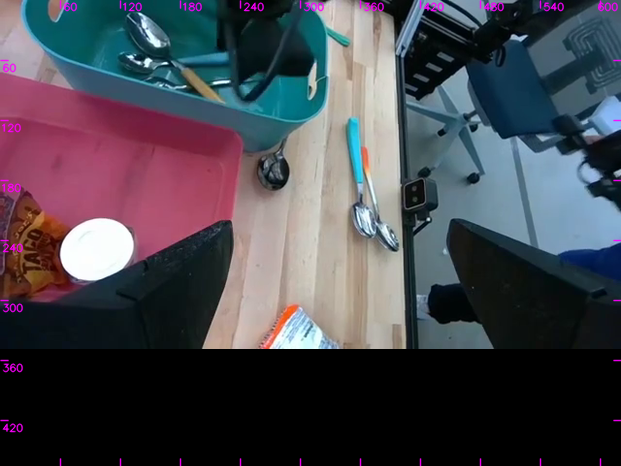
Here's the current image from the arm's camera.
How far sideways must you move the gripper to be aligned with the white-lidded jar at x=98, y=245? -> left by 16.2 centimeters
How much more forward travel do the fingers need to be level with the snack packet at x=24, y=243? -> about 8.8 centimeters
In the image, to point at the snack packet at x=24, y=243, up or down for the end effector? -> down
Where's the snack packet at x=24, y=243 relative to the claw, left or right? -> left
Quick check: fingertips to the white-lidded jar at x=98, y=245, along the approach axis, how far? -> about 9.3 centimeters
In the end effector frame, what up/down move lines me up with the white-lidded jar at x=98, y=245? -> down by 6.5 centimeters
